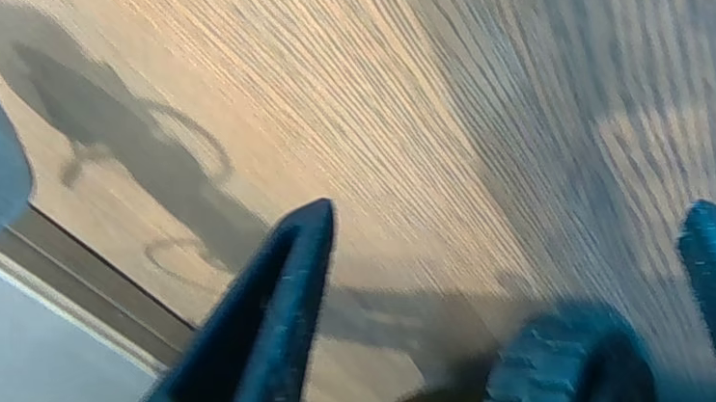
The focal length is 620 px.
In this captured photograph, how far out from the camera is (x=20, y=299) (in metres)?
0.743

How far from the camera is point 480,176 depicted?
1.116 ft

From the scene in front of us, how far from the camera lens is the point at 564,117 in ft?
0.914

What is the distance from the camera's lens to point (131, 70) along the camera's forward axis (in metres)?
0.434

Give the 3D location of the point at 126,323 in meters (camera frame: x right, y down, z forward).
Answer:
(-0.278, 0.152, 0.805)

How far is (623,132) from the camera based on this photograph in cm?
26.6

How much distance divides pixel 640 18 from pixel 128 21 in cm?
29.0

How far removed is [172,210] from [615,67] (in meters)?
0.439

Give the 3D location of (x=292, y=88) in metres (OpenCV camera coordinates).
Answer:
(-0.035, -0.062, 0.365)

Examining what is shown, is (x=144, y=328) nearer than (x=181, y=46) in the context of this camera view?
No

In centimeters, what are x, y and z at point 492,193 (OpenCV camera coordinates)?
(7.6, -0.4, 34.7)

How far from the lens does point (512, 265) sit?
39.2 cm

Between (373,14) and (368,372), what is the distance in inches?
19.47

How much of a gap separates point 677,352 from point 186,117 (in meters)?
0.362

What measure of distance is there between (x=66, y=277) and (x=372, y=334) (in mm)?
378

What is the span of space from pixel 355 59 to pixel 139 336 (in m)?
0.612

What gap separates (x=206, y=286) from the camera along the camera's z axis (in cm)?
71.4

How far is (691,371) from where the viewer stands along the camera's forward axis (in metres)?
0.377

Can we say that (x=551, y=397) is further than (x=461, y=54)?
Yes

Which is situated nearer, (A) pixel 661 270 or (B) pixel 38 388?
(A) pixel 661 270

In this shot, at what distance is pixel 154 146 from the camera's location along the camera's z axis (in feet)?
1.652

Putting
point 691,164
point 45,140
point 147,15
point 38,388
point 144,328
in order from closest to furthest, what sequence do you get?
point 691,164 → point 147,15 → point 45,140 → point 38,388 → point 144,328

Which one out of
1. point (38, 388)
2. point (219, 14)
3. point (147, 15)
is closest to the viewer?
point (219, 14)
